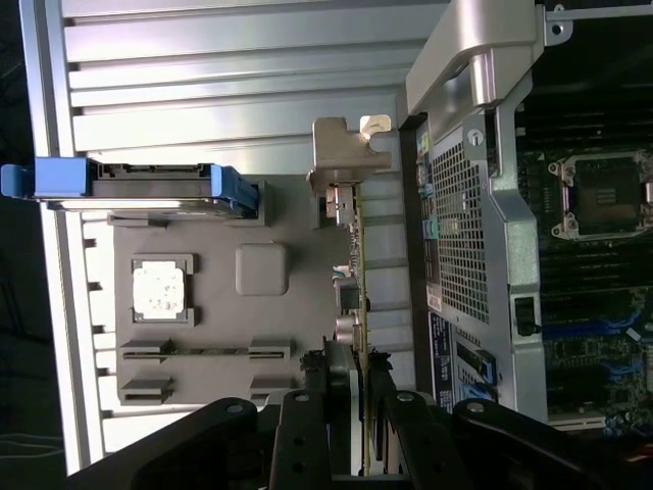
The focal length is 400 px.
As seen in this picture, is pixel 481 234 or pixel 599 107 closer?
pixel 481 234

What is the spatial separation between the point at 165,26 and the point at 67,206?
0.749ft

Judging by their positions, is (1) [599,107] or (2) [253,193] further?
(1) [599,107]

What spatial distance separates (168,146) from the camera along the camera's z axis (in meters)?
0.366

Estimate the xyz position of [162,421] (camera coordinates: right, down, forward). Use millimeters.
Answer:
(-153, 161, 374)

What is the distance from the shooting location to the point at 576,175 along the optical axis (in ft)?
1.151

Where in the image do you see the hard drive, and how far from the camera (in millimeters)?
(132,185), 212 millimeters

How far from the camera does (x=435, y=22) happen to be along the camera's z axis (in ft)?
1.189

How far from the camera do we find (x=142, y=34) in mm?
362

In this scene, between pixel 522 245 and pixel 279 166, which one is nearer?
pixel 522 245

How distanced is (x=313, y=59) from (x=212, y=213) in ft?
0.610

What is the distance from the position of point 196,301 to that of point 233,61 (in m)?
0.220

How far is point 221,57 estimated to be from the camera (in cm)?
36.3

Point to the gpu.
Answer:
(359, 307)

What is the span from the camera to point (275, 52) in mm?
363

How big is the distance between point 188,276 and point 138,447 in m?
0.290

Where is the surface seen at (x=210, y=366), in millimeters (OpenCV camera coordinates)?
(-104, 106, 364)

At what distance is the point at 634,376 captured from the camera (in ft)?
1.177

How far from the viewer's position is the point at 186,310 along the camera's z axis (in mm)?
349
